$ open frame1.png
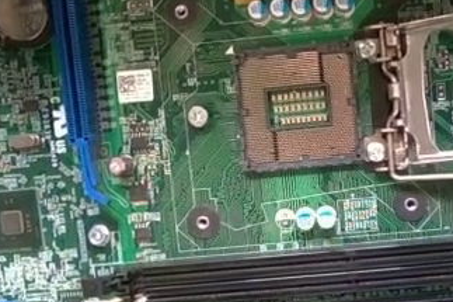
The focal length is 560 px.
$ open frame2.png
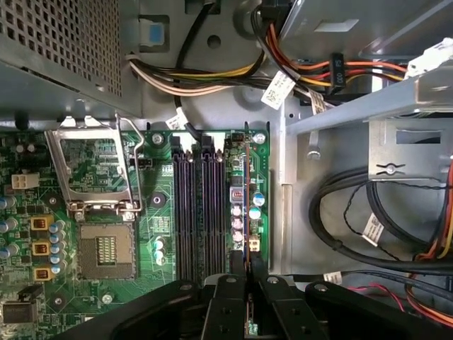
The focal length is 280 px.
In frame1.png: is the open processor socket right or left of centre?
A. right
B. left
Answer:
A.
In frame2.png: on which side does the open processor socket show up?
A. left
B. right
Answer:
A.
